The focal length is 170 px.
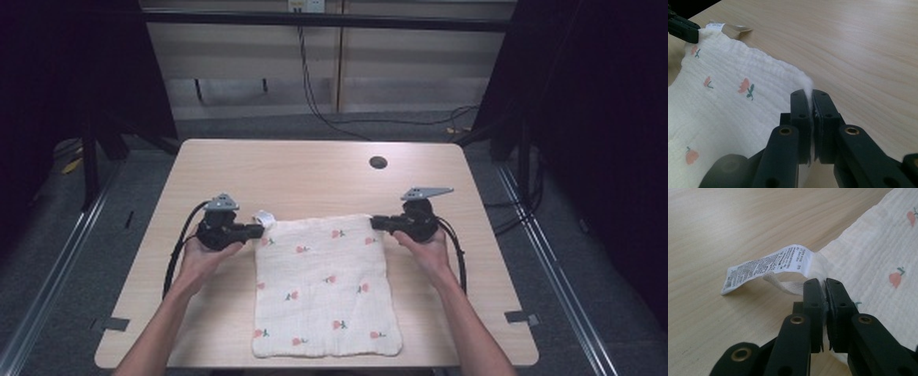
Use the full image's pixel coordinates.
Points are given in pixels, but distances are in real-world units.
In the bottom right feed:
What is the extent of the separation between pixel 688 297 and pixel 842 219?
0.690 ft

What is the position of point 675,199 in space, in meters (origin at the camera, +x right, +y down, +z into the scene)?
(-0.148, -0.103, 0.224)

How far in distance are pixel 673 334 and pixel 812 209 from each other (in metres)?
0.219

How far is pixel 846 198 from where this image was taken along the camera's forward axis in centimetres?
27.3

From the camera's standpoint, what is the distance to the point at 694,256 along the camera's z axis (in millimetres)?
179

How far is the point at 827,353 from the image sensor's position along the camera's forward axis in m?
0.130

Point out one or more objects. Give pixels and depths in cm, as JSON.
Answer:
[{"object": "white tag", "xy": [769, 266], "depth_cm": 10.7}]

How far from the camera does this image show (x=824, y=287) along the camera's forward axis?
0.106m

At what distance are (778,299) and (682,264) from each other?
0.100 m

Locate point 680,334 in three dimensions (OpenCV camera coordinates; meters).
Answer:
(-0.086, 0.040, 0.136)

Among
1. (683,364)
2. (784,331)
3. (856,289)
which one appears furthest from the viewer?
(856,289)

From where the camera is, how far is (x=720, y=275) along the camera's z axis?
0.168m

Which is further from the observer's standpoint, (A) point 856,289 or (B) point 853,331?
(A) point 856,289

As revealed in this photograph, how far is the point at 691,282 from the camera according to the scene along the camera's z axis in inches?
6.37

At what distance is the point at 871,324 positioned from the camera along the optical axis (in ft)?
0.214

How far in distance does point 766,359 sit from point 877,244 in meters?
0.180

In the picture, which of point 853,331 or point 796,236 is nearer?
point 853,331

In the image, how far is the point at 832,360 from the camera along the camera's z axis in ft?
0.424
